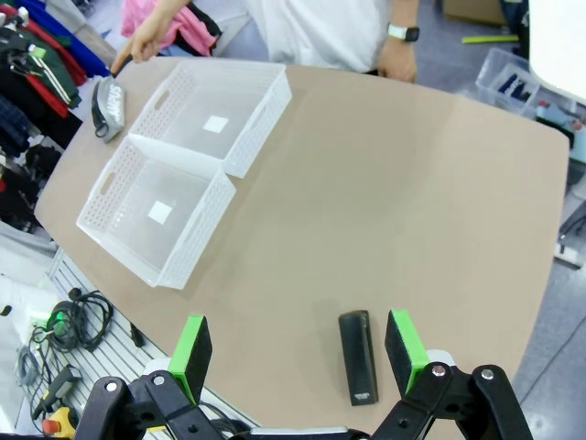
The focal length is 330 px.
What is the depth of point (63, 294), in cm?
81.6
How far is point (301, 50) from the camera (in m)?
0.674
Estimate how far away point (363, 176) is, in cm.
49.5
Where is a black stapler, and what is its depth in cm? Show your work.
Location: (357, 357)
Edge pixels: (344, 360), (373, 356)
Size in pixels = √((373 - 344)² + (360 - 356)²) = 29 px
Real size ≈ 3.3 cm
Depth = focal length · real size / size in pixels = 330 · 3.3 / 29 = 37.6 cm
